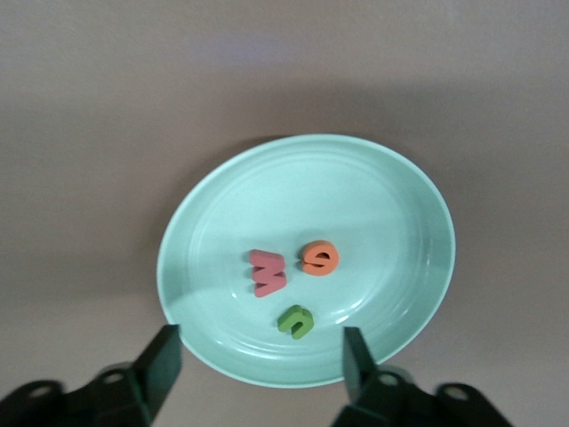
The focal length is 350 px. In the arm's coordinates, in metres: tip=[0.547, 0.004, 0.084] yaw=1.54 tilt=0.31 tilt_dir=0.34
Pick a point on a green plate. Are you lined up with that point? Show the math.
Green plate: at (374, 205)
Spot straight below the gripper: (256, 259)
Gap right in the image ≈ 0.082 m
Gap up in the image ≈ 0.033 m
Image right, in the arm's axes = (cos(yaw), sin(yaw)) = (cos(1.54), sin(1.54)) = (0.031, 1.000)
Image up, in the arm's axes = (-sin(yaw), cos(yaw)) = (-1.000, 0.031)
Move = gap right × image right + gap up × image up = 0.082 × (0.031, 1.000) + 0.033 × (-1.000, 0.031) = (-0.030, 0.083) m
Target = tip + move = (0.547, 0.004) + (-0.030, 0.083) = (0.517, 0.087) m
Distance to move = √((-0.030)² + 0.083²) = 0.088 m
Lined up (within 0.02 m)? 0.088 ≥ 0.02, so no
